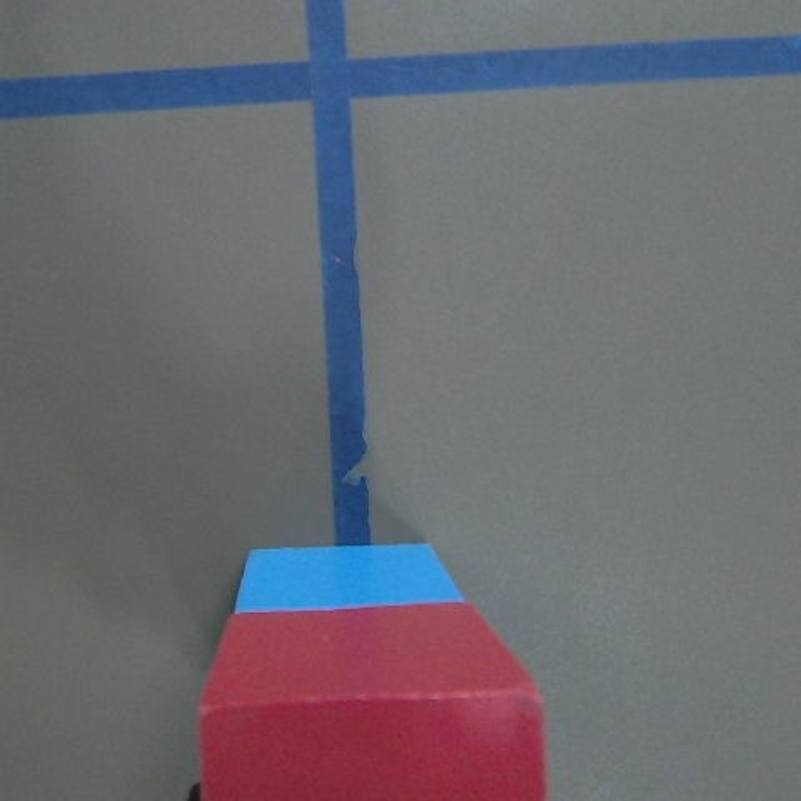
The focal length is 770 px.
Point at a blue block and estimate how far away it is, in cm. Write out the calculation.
Location: (286, 579)
Edges: (243, 581), (448, 574)
Apparent size = sqrt((448 - 243)^2 + (581 - 574)^2) = 205 px
Physical size ≈ 4.8 cm
Distance = focal length * physical size / apparent size = 770 * 4.8 / 205 = 18.0 cm
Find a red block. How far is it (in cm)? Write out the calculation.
Location: (379, 701)
Edges: (202, 701), (541, 701)
Apparent size = 541 - 202 = 339 px
Physical size ≈ 5.1 cm
Distance = focal length * physical size / apparent size = 770 * 5.1 / 339 = 11.6 cm
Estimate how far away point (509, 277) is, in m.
0.208
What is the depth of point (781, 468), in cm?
21.3
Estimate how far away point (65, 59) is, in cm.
20.1
